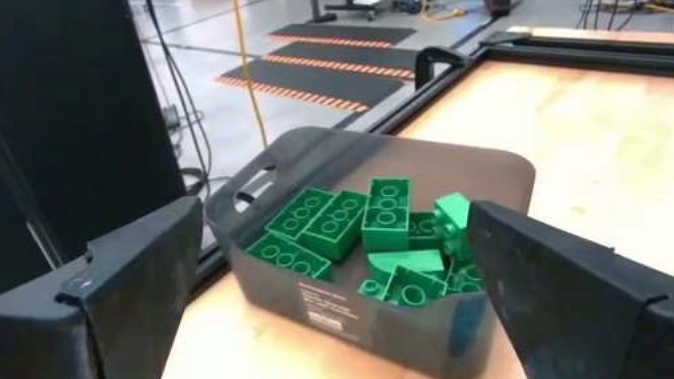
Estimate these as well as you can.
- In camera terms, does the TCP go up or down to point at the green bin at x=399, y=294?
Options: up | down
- down
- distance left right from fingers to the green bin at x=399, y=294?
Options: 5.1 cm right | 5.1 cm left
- 5.1 cm right
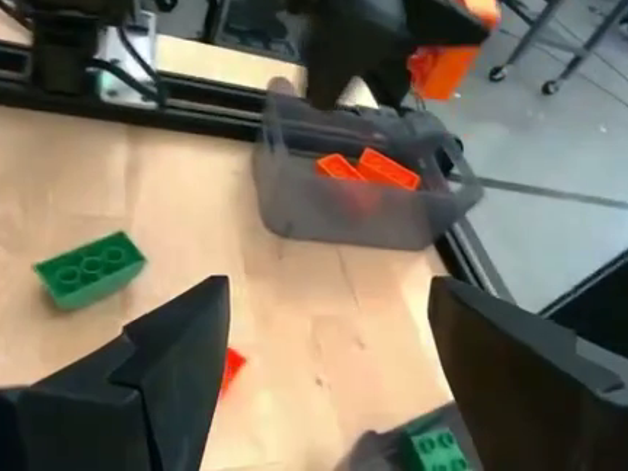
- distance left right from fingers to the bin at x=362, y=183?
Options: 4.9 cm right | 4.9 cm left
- 4.9 cm right
